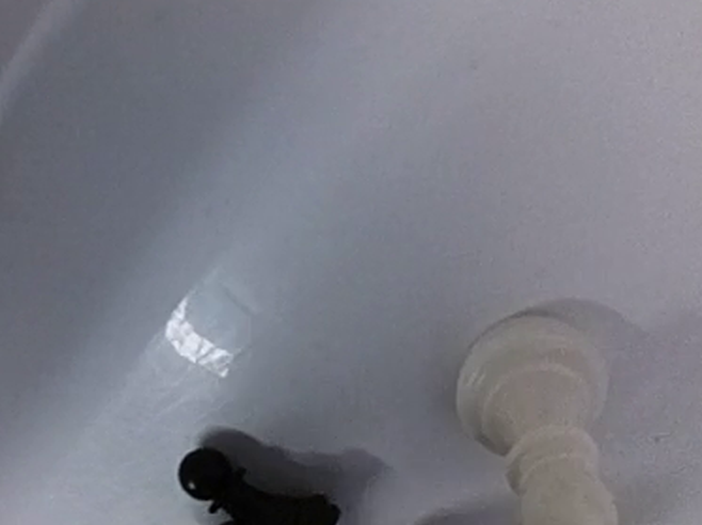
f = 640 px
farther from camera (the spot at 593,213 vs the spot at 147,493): the spot at 147,493
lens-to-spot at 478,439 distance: 8.2 centimeters
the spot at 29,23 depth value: 7.5 centimeters
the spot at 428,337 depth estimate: 8.2 centimeters
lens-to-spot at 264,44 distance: 7.1 centimeters
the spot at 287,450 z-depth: 9.1 centimeters
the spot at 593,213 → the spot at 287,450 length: 5.4 centimeters
